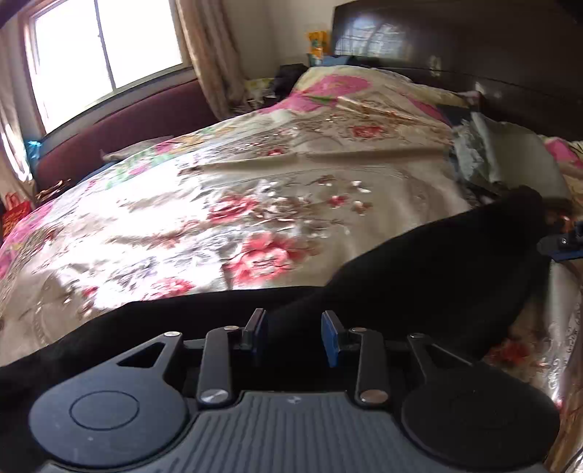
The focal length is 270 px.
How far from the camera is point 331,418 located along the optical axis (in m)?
0.053

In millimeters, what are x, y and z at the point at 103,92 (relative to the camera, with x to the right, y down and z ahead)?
(-1583, -1351, 1574)

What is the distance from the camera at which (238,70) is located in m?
1.846

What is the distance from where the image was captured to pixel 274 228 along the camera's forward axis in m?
0.371

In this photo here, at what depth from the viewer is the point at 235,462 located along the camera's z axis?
0.040m

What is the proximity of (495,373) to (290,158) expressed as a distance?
573mm

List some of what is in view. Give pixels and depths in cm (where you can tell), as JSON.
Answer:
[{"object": "window", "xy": [102, 47]}, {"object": "dark headboard", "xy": [473, 54], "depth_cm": 60.7}, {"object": "floral bedspread", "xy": [219, 203], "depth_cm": 46.4}, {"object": "maroon padded bench", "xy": [127, 123], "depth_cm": 164.2}]

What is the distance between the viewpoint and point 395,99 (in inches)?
27.76

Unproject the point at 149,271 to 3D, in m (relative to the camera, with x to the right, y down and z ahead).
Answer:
(-0.197, 0.024, 0.341)

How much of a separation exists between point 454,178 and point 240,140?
1.994 feet

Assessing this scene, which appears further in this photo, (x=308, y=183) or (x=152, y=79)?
(x=152, y=79)

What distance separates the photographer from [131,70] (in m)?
1.610

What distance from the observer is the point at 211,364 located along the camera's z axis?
0.075 m

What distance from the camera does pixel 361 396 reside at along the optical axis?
2.37 inches

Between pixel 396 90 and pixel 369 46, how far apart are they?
57.9 cm

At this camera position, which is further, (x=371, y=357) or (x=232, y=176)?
(x=232, y=176)

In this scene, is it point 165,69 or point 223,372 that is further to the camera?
point 165,69

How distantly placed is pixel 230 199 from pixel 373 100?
1.948 ft
